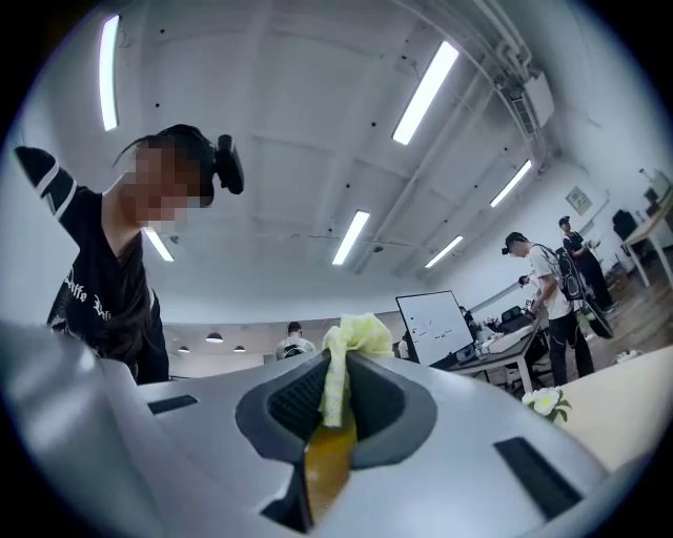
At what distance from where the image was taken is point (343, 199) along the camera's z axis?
284.6 cm

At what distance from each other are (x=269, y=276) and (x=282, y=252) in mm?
752

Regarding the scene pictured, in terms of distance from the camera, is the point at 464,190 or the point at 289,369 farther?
the point at 464,190

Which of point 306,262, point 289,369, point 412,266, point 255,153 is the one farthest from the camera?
point 412,266

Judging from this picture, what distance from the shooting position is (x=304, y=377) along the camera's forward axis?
0.245 ft

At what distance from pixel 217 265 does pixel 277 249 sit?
172.2cm

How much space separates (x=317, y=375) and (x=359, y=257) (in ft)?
14.158

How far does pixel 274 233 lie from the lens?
3241 millimetres

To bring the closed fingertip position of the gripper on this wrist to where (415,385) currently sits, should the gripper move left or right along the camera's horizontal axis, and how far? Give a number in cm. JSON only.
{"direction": "right", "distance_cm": 4.0}

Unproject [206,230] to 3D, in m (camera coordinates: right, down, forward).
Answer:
(-2.799, -0.887, 2.705)

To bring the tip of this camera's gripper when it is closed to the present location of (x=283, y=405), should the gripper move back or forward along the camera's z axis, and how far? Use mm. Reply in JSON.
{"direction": "back", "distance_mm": 48}

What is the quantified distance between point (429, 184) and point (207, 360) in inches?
254.96

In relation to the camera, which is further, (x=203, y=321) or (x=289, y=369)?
(x=203, y=321)

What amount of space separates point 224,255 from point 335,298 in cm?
307.3

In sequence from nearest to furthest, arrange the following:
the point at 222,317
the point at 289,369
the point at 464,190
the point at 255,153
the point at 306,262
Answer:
1. the point at 289,369
2. the point at 255,153
3. the point at 464,190
4. the point at 222,317
5. the point at 306,262

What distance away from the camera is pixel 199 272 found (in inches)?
129.58

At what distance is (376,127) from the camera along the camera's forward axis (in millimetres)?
1828

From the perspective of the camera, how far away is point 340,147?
205.2cm

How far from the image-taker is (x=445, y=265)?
465.9cm

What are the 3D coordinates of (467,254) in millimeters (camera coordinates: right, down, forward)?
(3763, -534, 3956)

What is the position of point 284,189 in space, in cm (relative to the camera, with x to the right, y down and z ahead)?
(-96.4, -144.4, 249.0)

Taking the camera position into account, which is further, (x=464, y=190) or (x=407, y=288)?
(x=407, y=288)

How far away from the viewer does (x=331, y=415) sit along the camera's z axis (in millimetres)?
85

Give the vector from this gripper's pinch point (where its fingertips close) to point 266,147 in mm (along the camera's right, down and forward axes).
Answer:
(-1072, -1894, 1749)

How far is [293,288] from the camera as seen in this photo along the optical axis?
3.946 metres

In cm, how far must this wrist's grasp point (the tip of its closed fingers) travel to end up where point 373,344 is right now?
3.1

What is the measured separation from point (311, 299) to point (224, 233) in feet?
8.342
